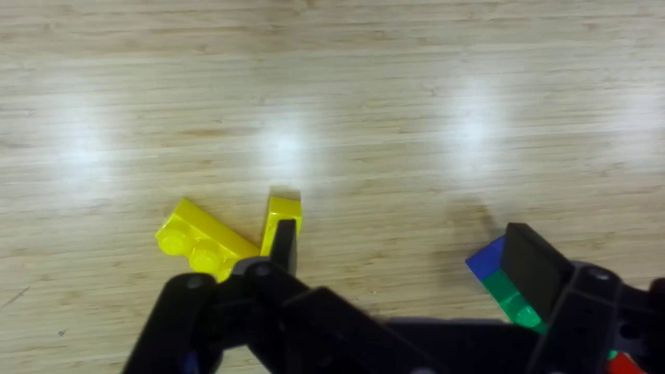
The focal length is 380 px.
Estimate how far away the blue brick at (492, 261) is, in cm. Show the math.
True size ≈ 2.9 cm
Edge pixels: (483, 248), (498, 270)
Size in the image = √((498 - 483)² + (270 - 248)²) = 27 px
Distance = focal length × true size / size in the image = 380 × 2.9 / 27 = 40.8 cm
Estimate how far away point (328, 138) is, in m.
0.369
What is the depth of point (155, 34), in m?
0.318
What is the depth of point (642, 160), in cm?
41.7
